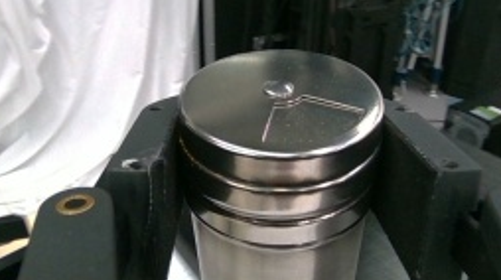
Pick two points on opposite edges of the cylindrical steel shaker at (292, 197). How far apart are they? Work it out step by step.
True size ≈ 3.5 cm
Endpoints: (188, 197), (367, 197)
Size in pixels = 367 - 188 = 179 px
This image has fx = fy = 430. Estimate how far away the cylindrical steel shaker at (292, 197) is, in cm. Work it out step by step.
Distance from the camera = focal length · true size / size in pixels = 430 · 3.5 / 179 = 8.4 cm
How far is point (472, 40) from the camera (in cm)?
215.5
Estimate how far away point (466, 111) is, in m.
1.475
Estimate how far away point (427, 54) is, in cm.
231.5
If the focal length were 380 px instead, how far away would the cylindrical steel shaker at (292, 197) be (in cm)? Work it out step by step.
Distance from the camera = focal length · true size / size in pixels = 380 · 3.5 / 179 = 7.4 cm
